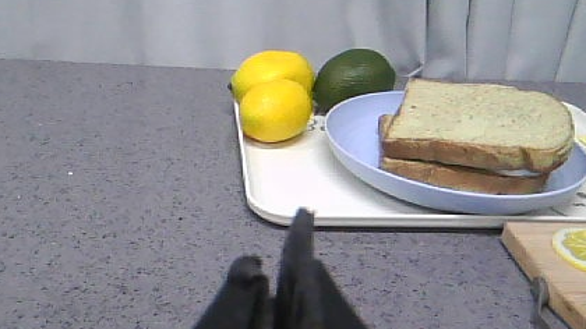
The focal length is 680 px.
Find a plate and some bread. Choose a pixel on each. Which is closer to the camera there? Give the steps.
Plate: at (350, 126), depth ≈ 64.3 cm
Bread: at (482, 126), depth ≈ 55.8 cm
Compare the depths: 55.8 < 64.3
Closer to the camera: bread
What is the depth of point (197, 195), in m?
0.54
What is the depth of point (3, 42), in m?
0.77
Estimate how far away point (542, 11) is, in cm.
83.7
